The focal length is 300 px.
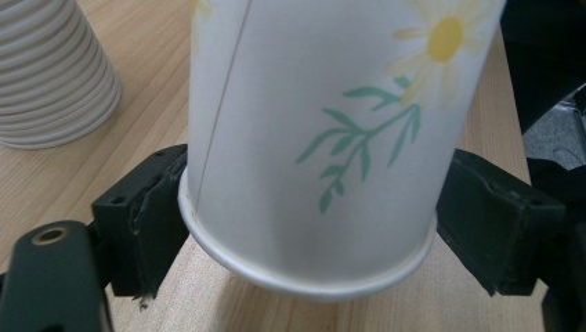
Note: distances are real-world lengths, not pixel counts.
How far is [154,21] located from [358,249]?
0.240m

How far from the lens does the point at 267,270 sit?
0.067m

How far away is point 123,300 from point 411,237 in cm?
11.5

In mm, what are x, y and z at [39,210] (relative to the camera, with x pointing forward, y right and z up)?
(139, -119, -21)

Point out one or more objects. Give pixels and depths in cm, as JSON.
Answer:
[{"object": "flowered cup", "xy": [325, 139], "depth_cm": 5.4}]

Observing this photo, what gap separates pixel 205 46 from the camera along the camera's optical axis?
58mm

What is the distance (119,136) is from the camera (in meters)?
0.166

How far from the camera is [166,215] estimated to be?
0.080 m

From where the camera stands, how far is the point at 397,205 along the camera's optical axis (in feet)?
0.204

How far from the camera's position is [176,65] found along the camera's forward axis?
0.200 metres

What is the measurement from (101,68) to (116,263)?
134 mm

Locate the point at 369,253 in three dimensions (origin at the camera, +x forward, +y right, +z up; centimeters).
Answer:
(6.6, 1.7, -1.9)

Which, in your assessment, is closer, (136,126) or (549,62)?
(136,126)

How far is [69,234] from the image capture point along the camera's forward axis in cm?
6.4

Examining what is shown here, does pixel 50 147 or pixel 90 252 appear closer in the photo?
pixel 90 252

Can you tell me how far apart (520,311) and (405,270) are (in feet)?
0.311

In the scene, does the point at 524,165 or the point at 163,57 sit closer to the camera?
the point at 524,165

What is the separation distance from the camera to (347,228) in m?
0.061
